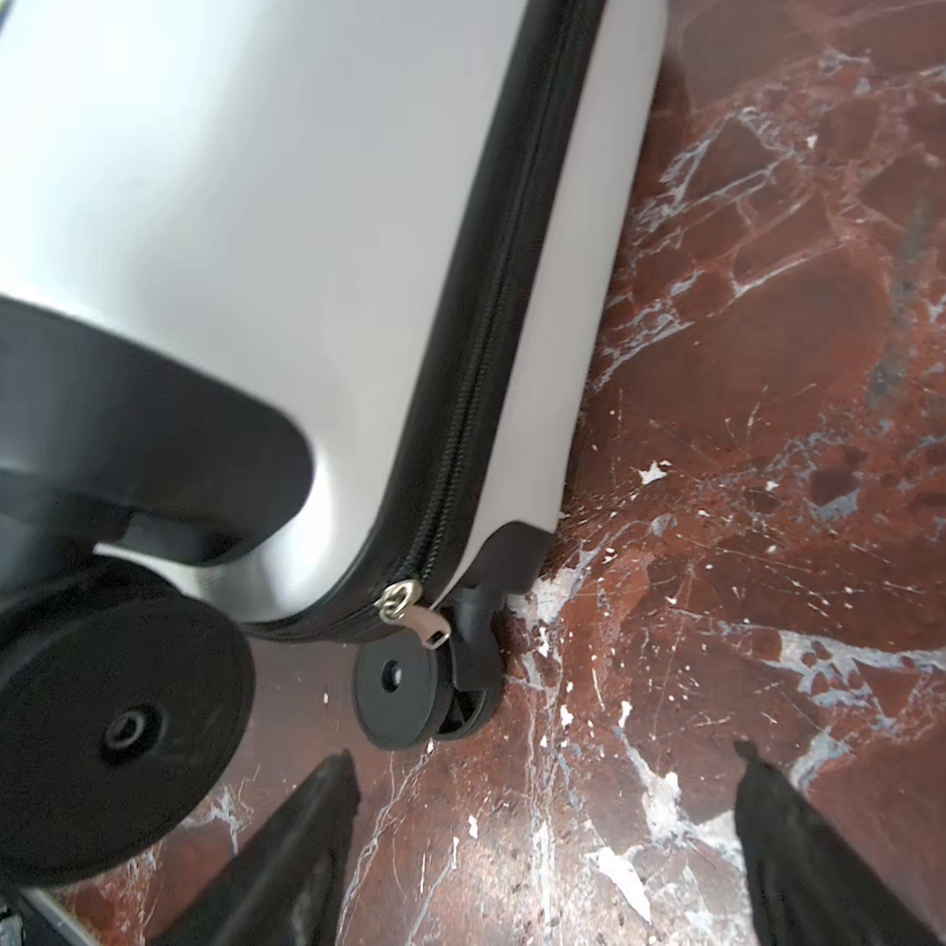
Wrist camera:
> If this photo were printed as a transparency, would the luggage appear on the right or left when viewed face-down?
right
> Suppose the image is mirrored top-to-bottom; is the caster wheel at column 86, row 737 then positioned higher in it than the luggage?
yes
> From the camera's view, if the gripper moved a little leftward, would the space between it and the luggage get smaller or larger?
smaller
